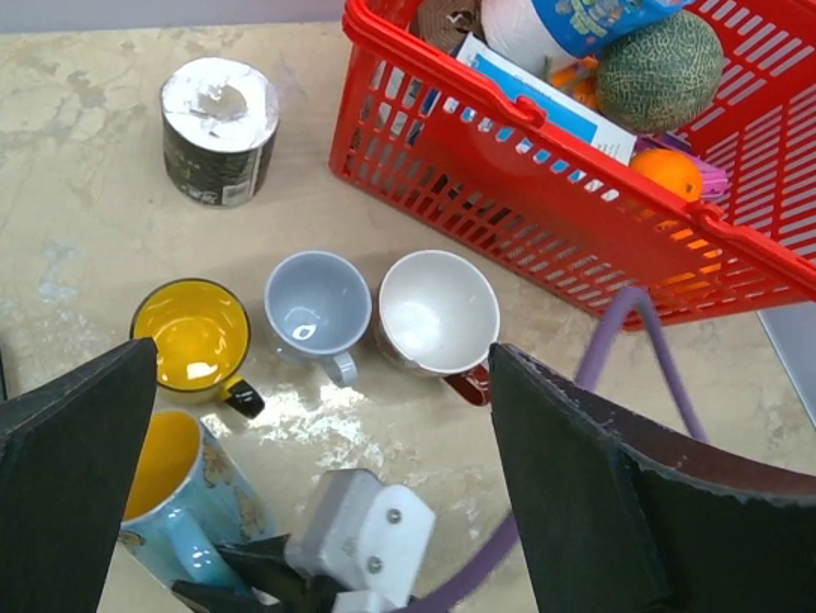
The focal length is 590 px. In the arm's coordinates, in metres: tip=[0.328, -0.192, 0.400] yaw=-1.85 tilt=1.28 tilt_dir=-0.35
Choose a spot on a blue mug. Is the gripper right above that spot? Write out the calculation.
Blue mug: pixel (190, 503)
Where the gripper would land: (236, 459)
Error right in the image ≈ -0.027 m
Error up in the image ≈ -0.030 m
Image right, in the arm's axes = (cos(yaw), sin(yaw)) = (cos(-1.85), sin(-1.85)) = (-0.276, -0.961)
Image up, in the arm's axes = (-sin(yaw), cos(yaw)) = (0.961, -0.276)
Move = error right · image right + error up · image up = -0.027 · (-0.276, -0.961) + (-0.030) · (0.961, -0.276) = (-0.021, 0.034) m
Target = tip + move = (0.328, -0.192) + (-0.021, 0.034) = (0.307, -0.158) m
Length of the move = √((-0.021)² + 0.034²) = 0.040 m
Lined up (within 0.02 m)? 0.040 ≥ 0.02, so no
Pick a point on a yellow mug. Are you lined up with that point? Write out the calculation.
Yellow mug: pixel (197, 323)
Where the gripper would land: (236, 459)
Error right in the image ≈ -0.036 m
Error up in the image ≈ 0.122 m
Image right, in the arm's axes = (cos(yaw), sin(yaw)) = (cos(-1.85), sin(-1.85)) = (-0.276, -0.961)
Image up, in the arm's axes = (-sin(yaw), cos(yaw)) = (0.961, -0.276)
Move = error right · image right + error up · image up = -0.036 · (-0.276, -0.961) + 0.122 · (0.961, -0.276) = (0.127, 0.001) m
Target = tip + move = (0.328, -0.192) + (0.127, 0.001) = (0.455, -0.191) m
Length of the move = √(0.127² + 0.001²) = 0.127 m
Lined up (within 0.02 m)? 0.127 ≥ 0.02, so no
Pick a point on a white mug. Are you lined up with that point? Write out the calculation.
White mug: pixel (438, 327)
Where the gripper would land: (236, 459)
Error right in the image ≈ 0.192 m
Error up in the image ≈ 0.136 m
Image right, in the arm's axes = (cos(yaw), sin(yaw)) = (cos(-1.85), sin(-1.85)) = (-0.276, -0.961)
Image up, in the arm's axes = (-sin(yaw), cos(yaw)) = (0.961, -0.276)
Move = error right · image right + error up · image up = 0.192 · (-0.276, -0.961) + 0.136 · (0.961, -0.276) = (0.078, -0.222) m
Target = tip + move = (0.328, -0.192) + (0.078, -0.222) = (0.406, -0.414) m
Length of the move = √(0.078² + (-0.222)²) = 0.235 m
Lined up (within 0.02 m)? 0.235 ≥ 0.02, so no
